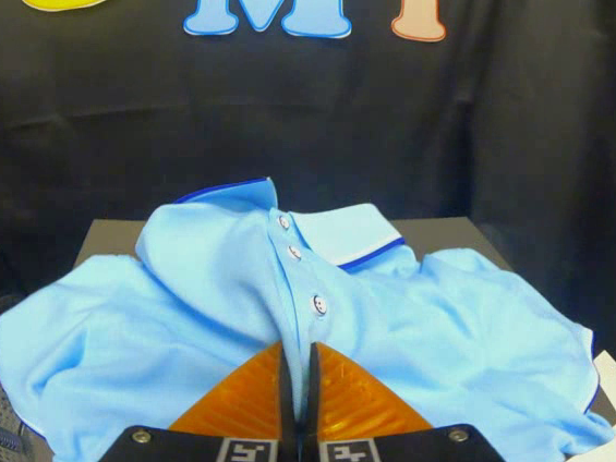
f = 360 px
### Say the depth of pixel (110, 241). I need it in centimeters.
around 27.0 centimeters

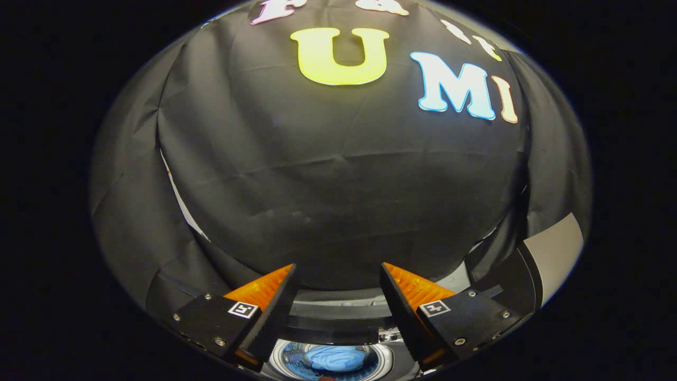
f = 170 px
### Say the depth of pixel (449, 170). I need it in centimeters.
around 57.9 centimeters

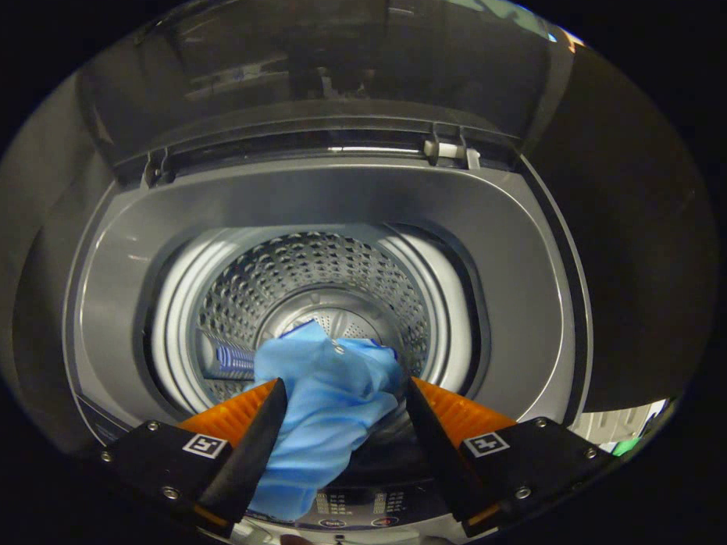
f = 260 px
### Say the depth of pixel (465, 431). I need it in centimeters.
around 8.2 centimeters

